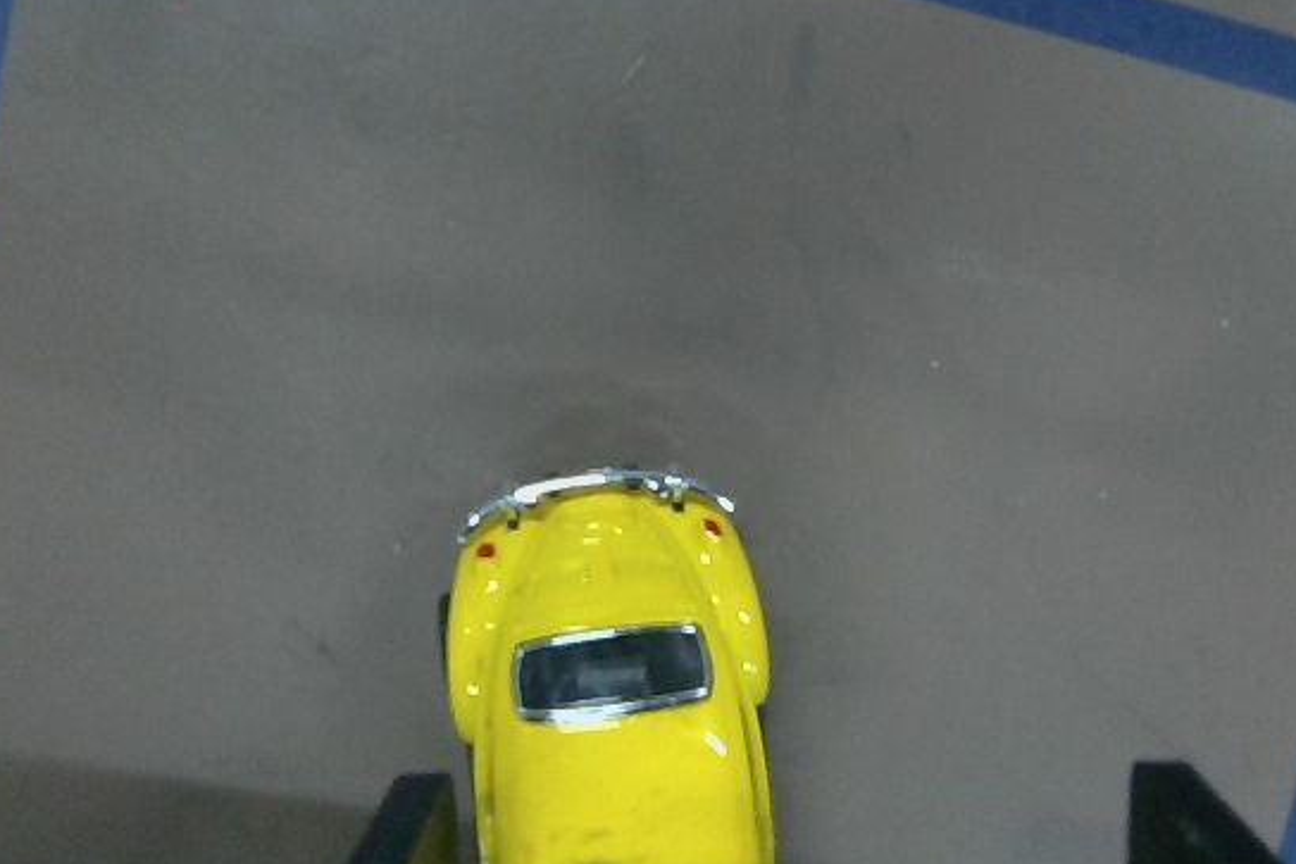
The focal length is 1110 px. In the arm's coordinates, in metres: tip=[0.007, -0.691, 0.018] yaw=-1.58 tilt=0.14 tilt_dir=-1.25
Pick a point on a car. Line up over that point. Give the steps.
Car: pixel (606, 629)
Spot straight below the gripper: (784, 791)
Error right in the image ~ -0.025 m
Error up in the image ~ 0.027 m
Image right, in the arm's axes = (cos(yaw), sin(yaw)) = (cos(-1.58), sin(-1.58)) = (-0.009, -1.000)
Image up, in the arm's axes = (-sin(yaw), cos(yaw)) = (1.000, -0.009)
Move = error right * image right + error up * image up = -0.025 * (-0.009, -1.000) + 0.027 * (1.000, -0.009) = (0.027, 0.025) m
New position = tip + move = (0.007, -0.691) + (0.027, 0.025) = (0.034, -0.666) m
Distance to move = sqrt(0.027**2 + 0.025**2) = 0.037 m
Lined up already (within 0.02 m)? 0.037 >= 0.02, so no
